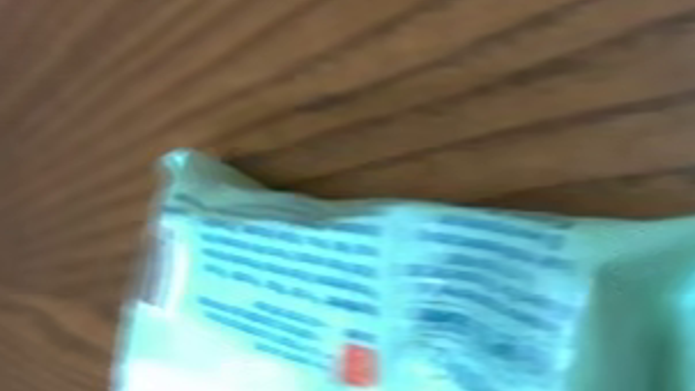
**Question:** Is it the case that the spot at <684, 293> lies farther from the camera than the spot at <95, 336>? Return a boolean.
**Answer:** false

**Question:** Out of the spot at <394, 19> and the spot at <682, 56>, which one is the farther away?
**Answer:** That would be the spot at <394, 19>.

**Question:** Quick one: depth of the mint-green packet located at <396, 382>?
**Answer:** The mint-green packet located at <396, 382> sits about 9.0 cm away.

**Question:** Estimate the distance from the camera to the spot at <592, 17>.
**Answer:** Depth: 10.0 cm.

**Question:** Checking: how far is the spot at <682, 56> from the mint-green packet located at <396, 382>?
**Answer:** That's roughly 5.4 cm.

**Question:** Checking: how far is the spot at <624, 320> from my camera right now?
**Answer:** About 7.4 cm from the camera.

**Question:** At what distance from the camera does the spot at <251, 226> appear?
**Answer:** The spot at <251, 226> sits about 11.7 cm away.

